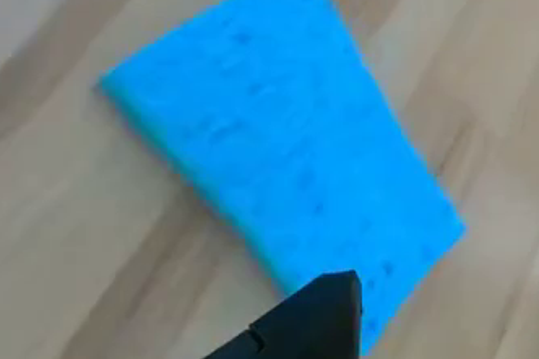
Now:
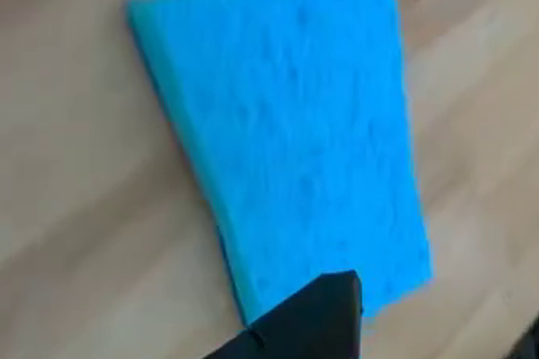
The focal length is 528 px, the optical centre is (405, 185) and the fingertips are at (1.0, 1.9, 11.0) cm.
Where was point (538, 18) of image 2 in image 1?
out of view
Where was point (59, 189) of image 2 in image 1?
[101, 249]
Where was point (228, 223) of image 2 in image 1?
[249, 239]
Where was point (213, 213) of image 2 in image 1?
[236, 235]
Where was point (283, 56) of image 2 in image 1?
[242, 75]
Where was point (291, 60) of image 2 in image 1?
[250, 77]
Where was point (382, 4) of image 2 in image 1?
[314, 0]
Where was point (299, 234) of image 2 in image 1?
[316, 229]
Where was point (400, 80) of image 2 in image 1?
[358, 57]
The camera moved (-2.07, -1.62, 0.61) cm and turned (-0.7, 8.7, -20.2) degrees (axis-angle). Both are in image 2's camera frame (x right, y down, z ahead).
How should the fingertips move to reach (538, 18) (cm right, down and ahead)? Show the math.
Same point in image 1: out of view, so can't triangulate
Depth ≈ 20.6 cm
Right of the camera = (x - centre x) × depth / focal length = (538 - 405) × 20.6 / 528 = 5.2 cm
Down from the camera = (y - centre y) × depth / focal length = (18 - 185) × 20.6 / 528 = -6.5 cm
From the fingertips = (right, down, depth) - fingertips = (5.2, -6.5, 20.6) - (1.0, 1.9, 11.0) = (4.2, -8.4, 9.6) cm
If I closed now, would that point be between the fingertips? no
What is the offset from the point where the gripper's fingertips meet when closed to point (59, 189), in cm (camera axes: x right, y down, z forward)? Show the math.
Same point in image 1: (101, 249)
Lens distortion: small
Without the rotation = (101, 249) rotated by (0.7, -8.7, 20.2) degrees = (-18, 113)
Parallax in x = -18 - 59 = -77 px
Pixels from centre = -18 - 405 = -423 px
Depth = (focal length × move right - pixels from centre × move ahead) / parallax = (528 × (-2.07) - (-423) × 0.61) / (-77) = (-1092.96 - (-258.03)) / (-77) = -834.93 / (-77) = 10.8 cm
Right of the camera = (x - centre x) × depth / focal length = (59 - 405) × 10.8 / 528 = -7.1 cm
Down from the camera = (y - centre y) × depth / focal length = (189 - 185) × 10.8 / 528 = 0.1 cm
From the fingertips = (right, down, depth) - fingertips = (-7.1, 0.1, 10.8) - (1.0, 1.9, 11.0) = (-8.1, -1.8, -0.2) cm
If I closed now, would that point be between the fingertips? no
